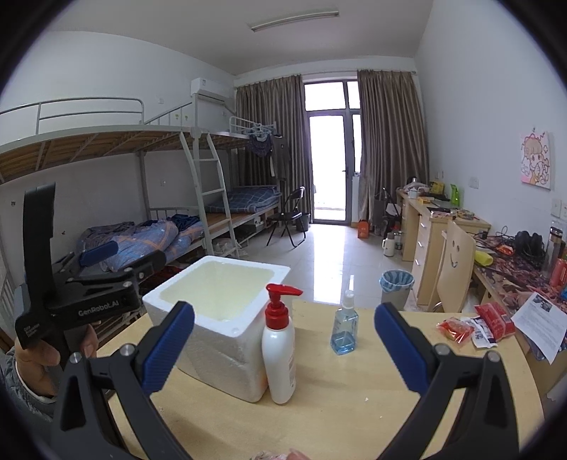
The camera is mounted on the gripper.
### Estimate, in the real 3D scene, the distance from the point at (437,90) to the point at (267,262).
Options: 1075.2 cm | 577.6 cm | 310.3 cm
310.3 cm

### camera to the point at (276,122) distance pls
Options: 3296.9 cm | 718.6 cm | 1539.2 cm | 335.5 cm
335.5 cm

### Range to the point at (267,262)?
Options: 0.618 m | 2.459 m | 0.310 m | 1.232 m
2.459 m

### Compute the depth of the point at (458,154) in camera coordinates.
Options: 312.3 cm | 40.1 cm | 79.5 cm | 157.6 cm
157.6 cm

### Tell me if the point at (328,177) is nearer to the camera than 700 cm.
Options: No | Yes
Yes

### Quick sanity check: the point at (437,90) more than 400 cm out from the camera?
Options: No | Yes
No

